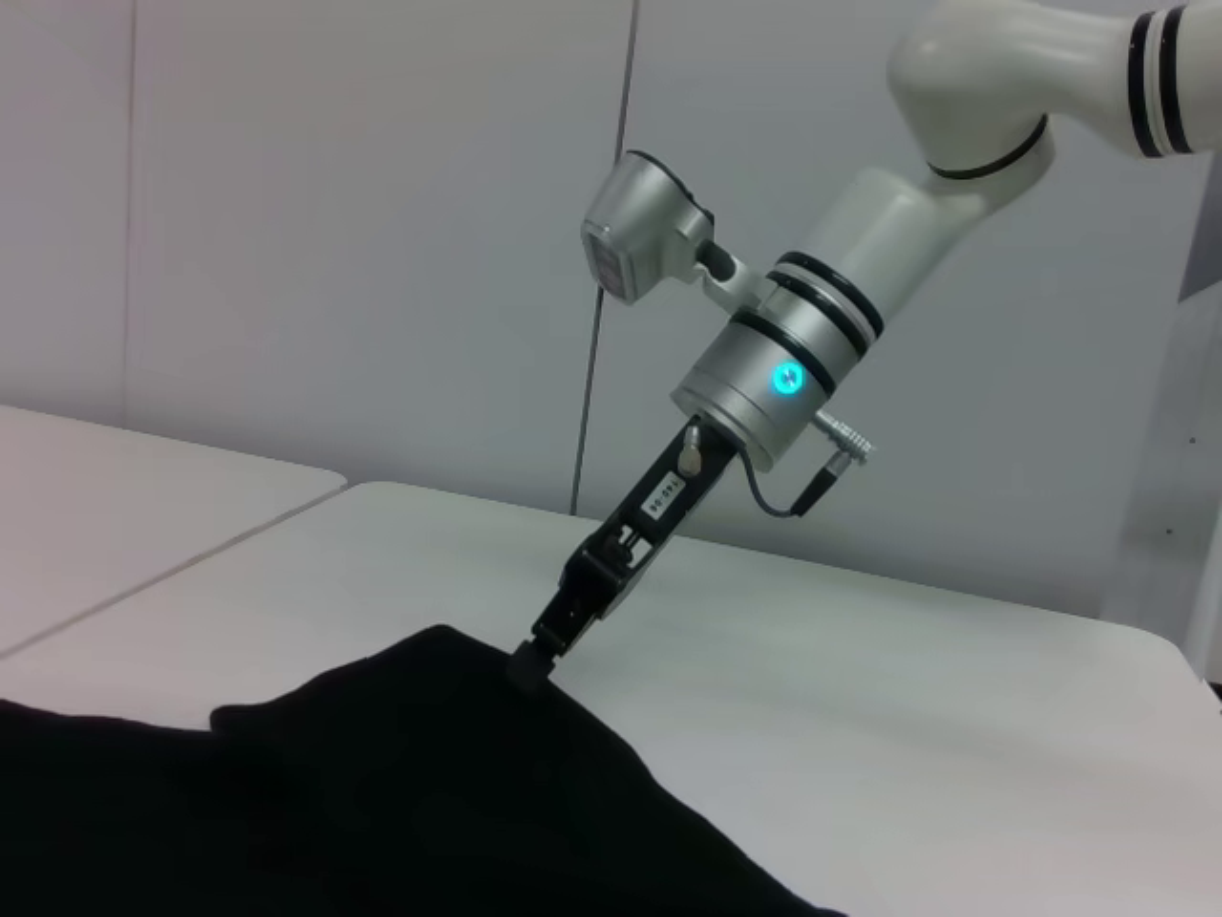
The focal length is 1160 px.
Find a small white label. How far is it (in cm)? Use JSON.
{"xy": [673, 486], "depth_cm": 48.5}
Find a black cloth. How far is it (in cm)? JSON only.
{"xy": [405, 784], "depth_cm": 44.6}
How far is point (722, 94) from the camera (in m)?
0.78
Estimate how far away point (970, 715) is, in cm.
59.3
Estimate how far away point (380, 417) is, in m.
0.88
